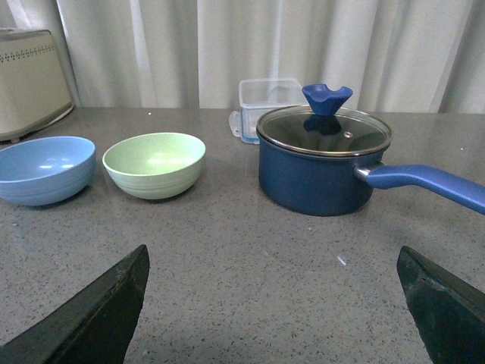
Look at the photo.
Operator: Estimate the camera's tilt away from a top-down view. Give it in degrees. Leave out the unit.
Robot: 60
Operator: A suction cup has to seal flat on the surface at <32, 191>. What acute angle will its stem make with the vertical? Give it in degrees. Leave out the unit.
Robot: 74
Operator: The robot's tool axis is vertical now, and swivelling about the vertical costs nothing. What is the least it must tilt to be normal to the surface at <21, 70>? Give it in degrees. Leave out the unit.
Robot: 90
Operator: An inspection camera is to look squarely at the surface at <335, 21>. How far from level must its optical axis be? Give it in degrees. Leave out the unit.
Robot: 4
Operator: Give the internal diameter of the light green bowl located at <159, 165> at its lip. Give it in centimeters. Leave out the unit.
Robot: 12.5
